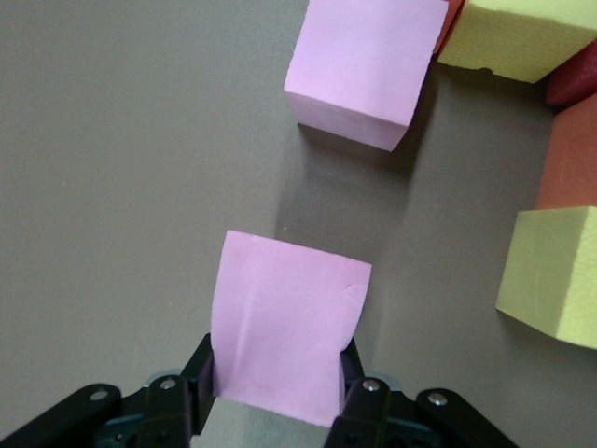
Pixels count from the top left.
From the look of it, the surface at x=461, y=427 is 9.5cm from the camera.
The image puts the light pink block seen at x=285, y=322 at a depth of 14.2cm.
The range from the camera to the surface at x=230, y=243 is 14.6cm.
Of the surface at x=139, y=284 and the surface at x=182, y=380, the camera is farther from the surface at x=139, y=284.
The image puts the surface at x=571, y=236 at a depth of 15.9cm.
